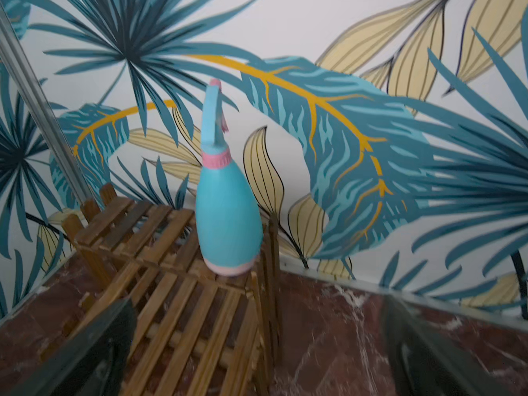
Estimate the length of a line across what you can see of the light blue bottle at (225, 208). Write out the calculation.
Physical size ~ 20.5 cm
Edges: (206, 90), (237, 274)
Size in the image = sqrt((237 - 206)**2 + (274 - 90)**2) = 187 px
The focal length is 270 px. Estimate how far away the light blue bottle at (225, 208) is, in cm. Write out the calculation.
Depth = focal length * physical size / size in the image = 270 * 20.5 / 187 = 29.6 cm
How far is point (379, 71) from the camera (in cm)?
40.6
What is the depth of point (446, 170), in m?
0.447
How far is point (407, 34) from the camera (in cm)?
37.3
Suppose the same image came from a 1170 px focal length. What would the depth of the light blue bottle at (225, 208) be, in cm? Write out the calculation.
Depth = focal length * physical size / size in the image = 1170 * 20.5 / 187 = 128.3 cm
